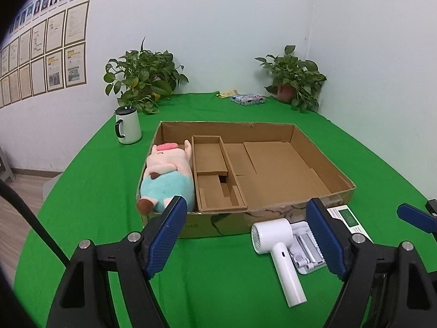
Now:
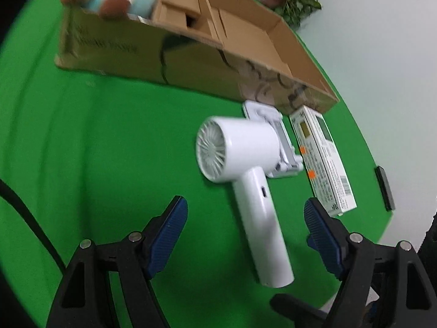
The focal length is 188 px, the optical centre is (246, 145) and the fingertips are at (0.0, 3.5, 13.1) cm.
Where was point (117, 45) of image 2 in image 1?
[185, 226]
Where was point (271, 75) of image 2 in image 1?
[287, 209]
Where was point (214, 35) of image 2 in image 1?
[240, 201]
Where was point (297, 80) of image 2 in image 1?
[308, 199]
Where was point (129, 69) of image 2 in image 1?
[197, 233]
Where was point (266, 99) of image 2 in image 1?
[293, 218]
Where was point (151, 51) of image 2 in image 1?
[206, 224]
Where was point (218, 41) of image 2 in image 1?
[244, 206]
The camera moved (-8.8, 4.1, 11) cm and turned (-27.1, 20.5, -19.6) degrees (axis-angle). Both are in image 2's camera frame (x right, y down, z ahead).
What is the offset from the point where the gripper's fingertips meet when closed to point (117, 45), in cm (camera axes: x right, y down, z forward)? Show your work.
In image 1: (185, 226)
Lens distortion: too large to triangulate
Estimated depth ~ 12.1 cm
Right of the camera ~ -11.6 cm
Down from the camera ~ -9.0 cm
Offset = (right, down, depth) - fingertips = (-11.6, -9.0, 12.1) - (0.0, 3.5, 13.1) = (-11.6, -12.5, -1.0) cm
Between the fingers? no
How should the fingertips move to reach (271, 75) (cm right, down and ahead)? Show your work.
In image 1: (287, 209)
Lens distortion: small
Corrected for the turn = (287, 209) rotated by (27.1, -20.5, 19.6) degrees = (211, 116)
Parallax in x = 211 - 271 = -60 px
Pixels from centre = 211 - 246 = -35 px
Depth = (focal length * move right - pixels from centre * move ahead) / parallax = (188 * (-8.8) - (-35) * 11) / (-60) = (-1654.4 - (-385)) / (-60) = -1269.4 / (-60) = 21.2 cm
Right of the camera ~ 3.0 cm
Down from the camera ~ -8.4 cm
Offset = (right, down, depth) - fingertips = (3.0, -8.4, 21.2) - (0.0, 3.5, 13.1) = (3.0, -11.9, 8.1) cm
Between the fingers? no
